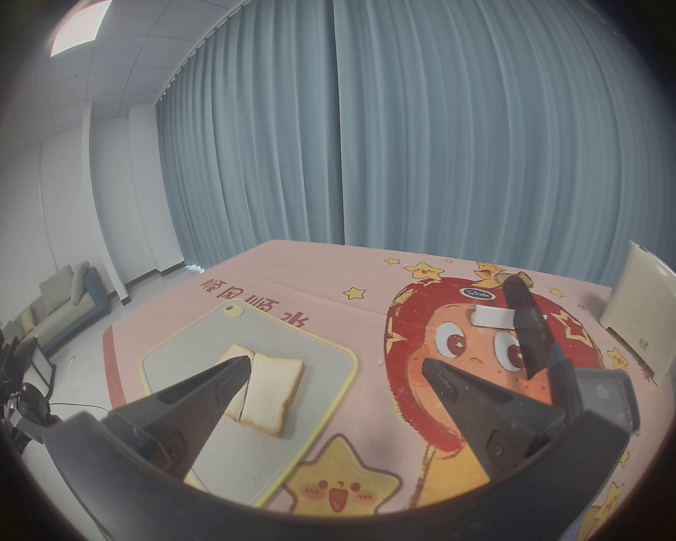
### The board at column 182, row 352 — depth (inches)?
7.6 inches

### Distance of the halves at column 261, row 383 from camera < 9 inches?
yep

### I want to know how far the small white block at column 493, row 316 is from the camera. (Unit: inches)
7.8 inches

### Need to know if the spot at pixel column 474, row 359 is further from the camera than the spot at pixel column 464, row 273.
nope

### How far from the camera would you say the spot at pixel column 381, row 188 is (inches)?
34.3 inches

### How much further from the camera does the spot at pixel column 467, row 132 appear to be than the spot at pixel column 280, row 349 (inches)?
14.6 inches

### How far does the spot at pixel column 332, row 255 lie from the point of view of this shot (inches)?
18.4 inches

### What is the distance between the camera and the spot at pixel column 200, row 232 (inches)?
75.7 inches

